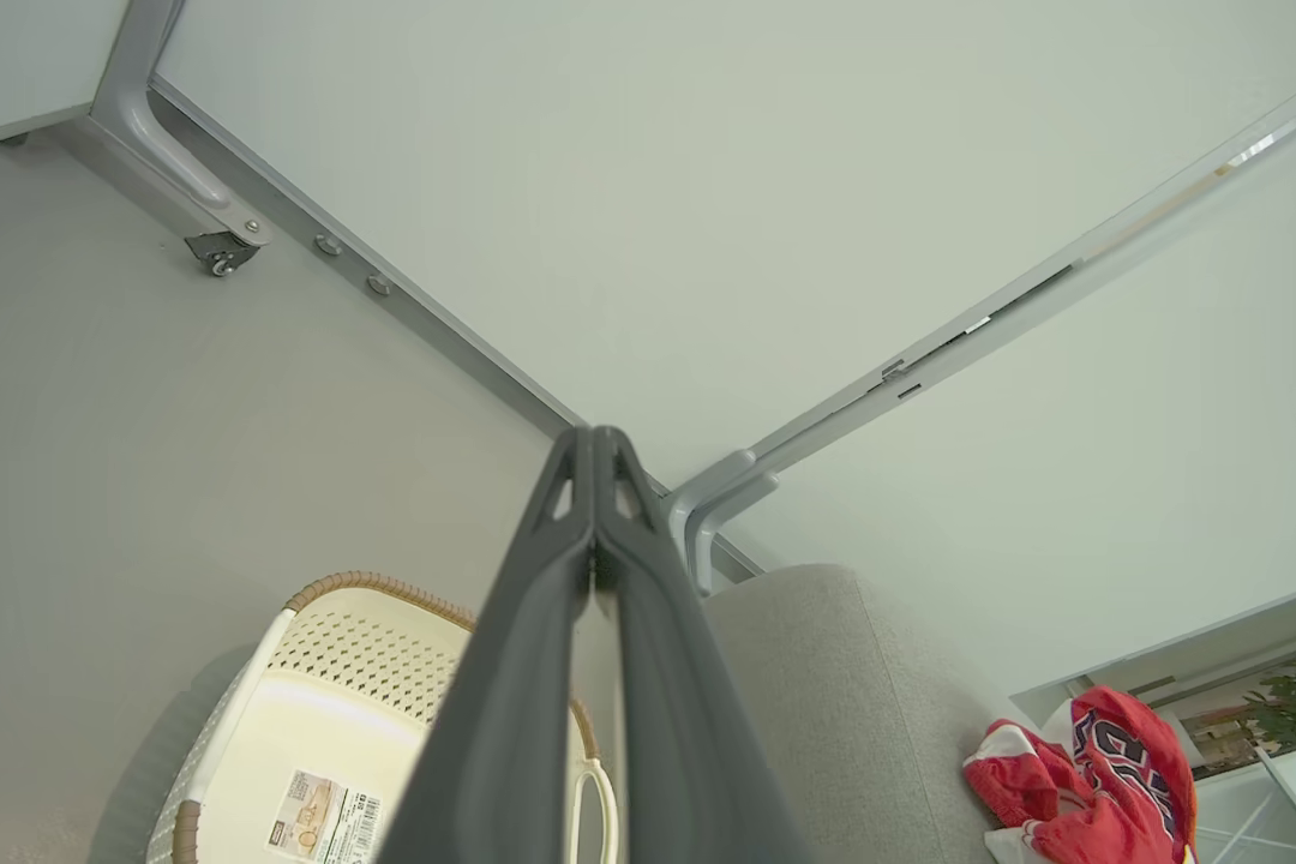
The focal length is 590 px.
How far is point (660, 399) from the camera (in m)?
0.897
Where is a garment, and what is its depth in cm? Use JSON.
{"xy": [1095, 805], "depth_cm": 44.3}
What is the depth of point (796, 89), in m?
0.634
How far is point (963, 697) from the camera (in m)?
0.620
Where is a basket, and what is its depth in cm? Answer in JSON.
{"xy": [300, 760], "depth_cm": 46.6}
